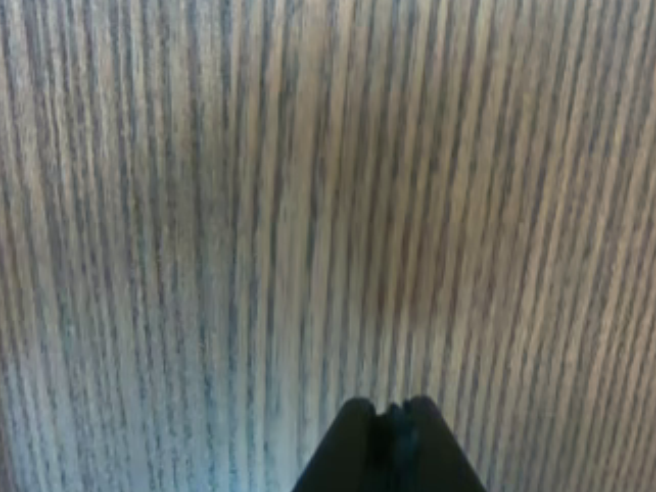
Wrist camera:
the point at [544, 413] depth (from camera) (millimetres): 114
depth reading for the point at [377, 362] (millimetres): 111
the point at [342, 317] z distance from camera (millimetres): 109
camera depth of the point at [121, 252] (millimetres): 106
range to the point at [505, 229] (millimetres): 102
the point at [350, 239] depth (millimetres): 104
